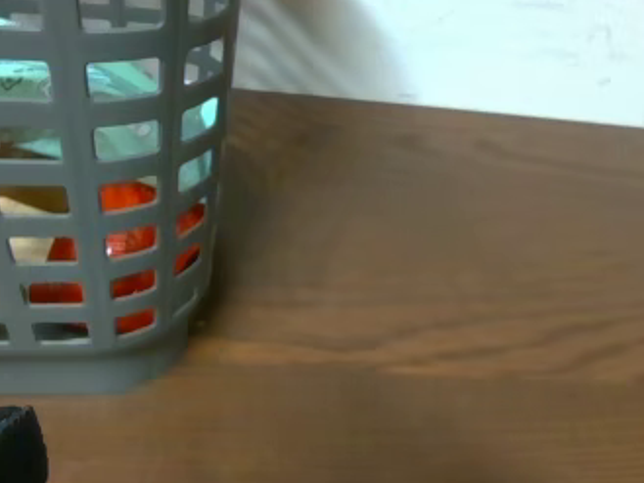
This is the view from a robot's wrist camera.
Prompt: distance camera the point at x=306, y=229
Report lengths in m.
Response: about 0.429 m

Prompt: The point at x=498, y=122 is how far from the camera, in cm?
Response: about 59.8 cm

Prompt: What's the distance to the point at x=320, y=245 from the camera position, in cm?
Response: about 41.5 cm

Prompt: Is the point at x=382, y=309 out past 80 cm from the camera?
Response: no

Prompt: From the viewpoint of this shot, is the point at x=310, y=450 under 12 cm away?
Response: no

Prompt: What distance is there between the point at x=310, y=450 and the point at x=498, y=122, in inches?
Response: about 16.3 in

